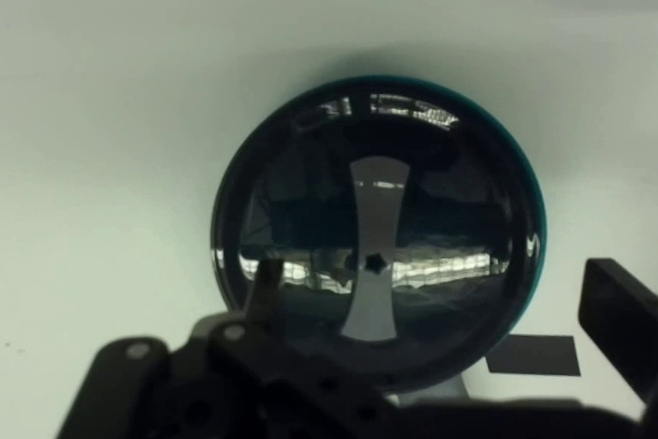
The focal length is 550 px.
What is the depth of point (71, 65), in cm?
21.3
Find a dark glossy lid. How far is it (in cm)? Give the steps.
Pixel: (379, 190)
Edge pixels: (235, 156), (531, 293)
Apparent size = √((531 − 235)² + (293 − 156)²) = 326 px
True size ≈ 12.0 cm
Distance = focal length × true size / apparent size = 550 × 12.0 / 326 = 20.2 cm
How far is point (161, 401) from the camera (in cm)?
10.2
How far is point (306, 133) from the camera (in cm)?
19.6
